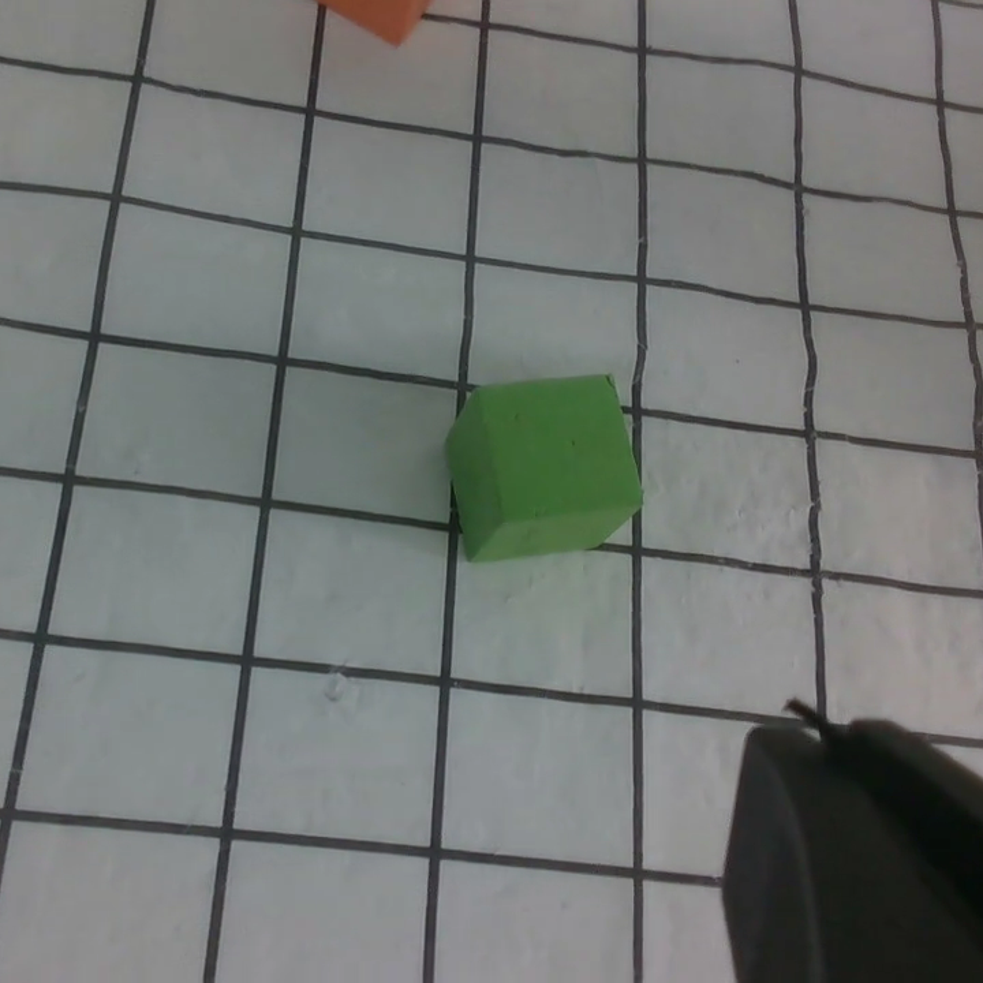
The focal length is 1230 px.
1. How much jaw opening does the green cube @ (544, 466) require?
It measures about 4.5 cm.
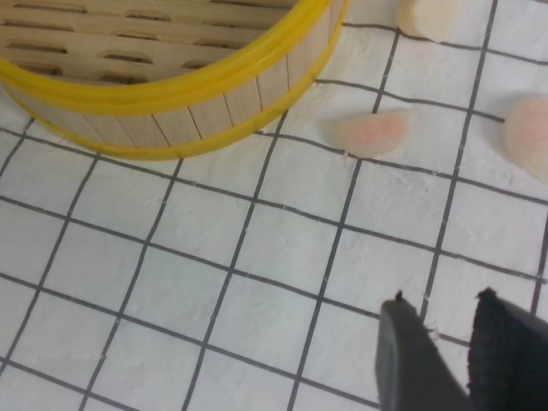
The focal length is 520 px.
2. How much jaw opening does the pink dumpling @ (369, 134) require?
It measures about 2.3 cm.
